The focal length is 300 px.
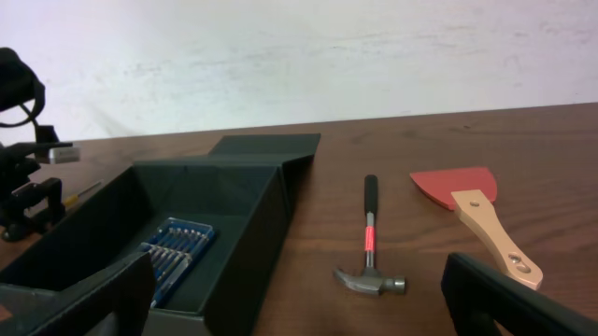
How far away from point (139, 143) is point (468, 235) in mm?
631

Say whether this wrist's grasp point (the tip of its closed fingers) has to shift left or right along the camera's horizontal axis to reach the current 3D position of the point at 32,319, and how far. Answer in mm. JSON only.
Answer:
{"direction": "left", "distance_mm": 53}

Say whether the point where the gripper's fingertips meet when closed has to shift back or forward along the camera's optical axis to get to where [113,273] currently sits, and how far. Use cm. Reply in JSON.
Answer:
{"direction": "back", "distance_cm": 1.7}

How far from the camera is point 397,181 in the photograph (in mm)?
410

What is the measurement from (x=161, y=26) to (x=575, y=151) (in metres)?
0.692

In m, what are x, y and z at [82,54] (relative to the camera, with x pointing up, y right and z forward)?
(0.226, -0.430, 0.605)

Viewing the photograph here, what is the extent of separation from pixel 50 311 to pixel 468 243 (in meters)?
0.333

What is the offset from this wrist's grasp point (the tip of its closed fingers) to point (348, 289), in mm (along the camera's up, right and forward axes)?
(-79, 48, 184)

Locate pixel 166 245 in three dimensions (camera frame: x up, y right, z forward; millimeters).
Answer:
(-89, -145, 337)

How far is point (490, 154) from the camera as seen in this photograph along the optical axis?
1.431 feet

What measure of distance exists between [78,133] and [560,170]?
36.45 inches

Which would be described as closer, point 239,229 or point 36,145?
point 239,229

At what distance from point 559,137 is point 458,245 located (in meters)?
0.301

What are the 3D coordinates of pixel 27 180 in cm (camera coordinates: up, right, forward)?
(-1.7, -32.6, 36.4)

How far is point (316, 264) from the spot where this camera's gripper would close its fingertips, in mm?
224

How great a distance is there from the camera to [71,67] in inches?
24.57

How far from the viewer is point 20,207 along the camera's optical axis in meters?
0.341

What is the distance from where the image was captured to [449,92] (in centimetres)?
55.3

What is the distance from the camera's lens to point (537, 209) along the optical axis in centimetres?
33.2

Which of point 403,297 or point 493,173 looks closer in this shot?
point 403,297

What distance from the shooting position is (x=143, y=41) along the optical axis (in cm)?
57.4

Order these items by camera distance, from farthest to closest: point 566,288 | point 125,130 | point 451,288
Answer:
1. point 125,130
2. point 566,288
3. point 451,288

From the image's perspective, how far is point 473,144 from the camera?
465 millimetres

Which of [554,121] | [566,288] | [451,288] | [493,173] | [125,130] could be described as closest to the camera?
[451,288]

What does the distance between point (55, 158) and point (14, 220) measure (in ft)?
0.316

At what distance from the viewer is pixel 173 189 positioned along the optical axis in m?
0.382

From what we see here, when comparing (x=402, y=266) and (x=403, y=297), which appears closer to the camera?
(x=403, y=297)
